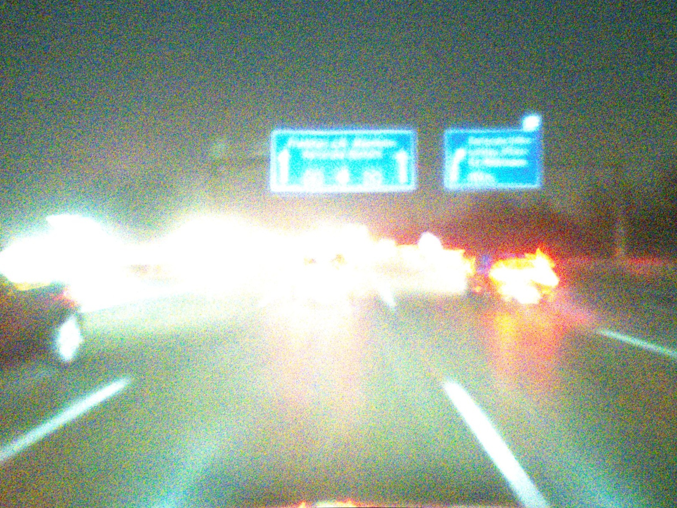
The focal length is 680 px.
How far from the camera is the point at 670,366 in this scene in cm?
910

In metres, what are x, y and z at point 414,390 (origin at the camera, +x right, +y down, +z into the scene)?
(0.85, 1.44, 7.54)

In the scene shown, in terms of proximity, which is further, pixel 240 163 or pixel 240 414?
pixel 240 163

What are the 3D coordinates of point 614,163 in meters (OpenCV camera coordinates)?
(17.80, -5.59, 43.45)

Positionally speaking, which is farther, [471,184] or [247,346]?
[471,184]

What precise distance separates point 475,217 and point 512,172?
3604 millimetres

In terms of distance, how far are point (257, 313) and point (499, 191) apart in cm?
3031

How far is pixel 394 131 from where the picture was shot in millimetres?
43712

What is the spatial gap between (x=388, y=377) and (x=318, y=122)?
36.7 metres

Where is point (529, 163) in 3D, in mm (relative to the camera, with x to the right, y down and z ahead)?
(12282, -5562, 43474)

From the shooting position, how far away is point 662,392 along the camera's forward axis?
747cm

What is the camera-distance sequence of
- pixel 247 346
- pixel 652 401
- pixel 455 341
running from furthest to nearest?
pixel 455 341 → pixel 247 346 → pixel 652 401

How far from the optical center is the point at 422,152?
43.5 m

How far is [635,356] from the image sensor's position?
9.84 metres

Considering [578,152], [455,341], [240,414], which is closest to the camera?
[240,414]

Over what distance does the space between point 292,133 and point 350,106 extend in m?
4.07

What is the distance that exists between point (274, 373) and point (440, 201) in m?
36.1

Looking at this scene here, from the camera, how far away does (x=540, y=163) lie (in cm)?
4336

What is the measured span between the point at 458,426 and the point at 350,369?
2958mm

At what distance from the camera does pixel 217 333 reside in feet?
40.2

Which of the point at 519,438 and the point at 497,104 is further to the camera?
the point at 497,104

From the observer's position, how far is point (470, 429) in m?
5.92

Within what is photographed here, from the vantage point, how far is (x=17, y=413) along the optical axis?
6.51m
